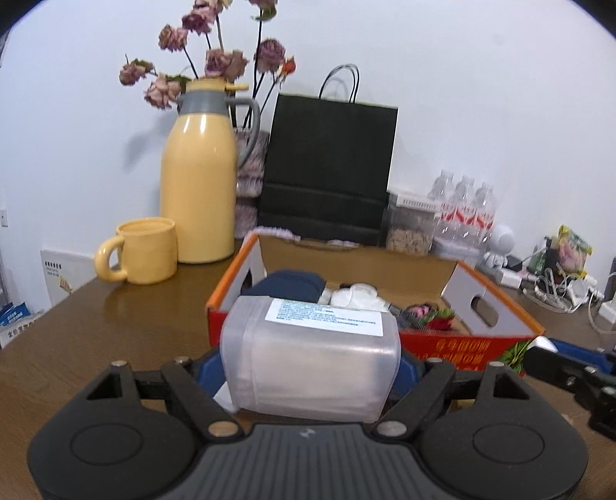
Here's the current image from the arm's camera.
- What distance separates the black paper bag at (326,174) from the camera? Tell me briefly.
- Its depth is about 54 cm.
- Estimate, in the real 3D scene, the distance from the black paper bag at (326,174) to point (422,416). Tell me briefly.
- It comes to 54 cm.
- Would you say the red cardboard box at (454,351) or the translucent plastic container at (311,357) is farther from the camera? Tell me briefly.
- My answer is the red cardboard box.
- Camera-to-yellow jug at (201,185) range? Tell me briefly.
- About 41 cm.
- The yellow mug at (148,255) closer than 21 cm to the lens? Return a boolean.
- false
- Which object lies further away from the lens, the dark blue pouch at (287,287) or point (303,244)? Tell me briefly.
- Point (303,244) is deeper.
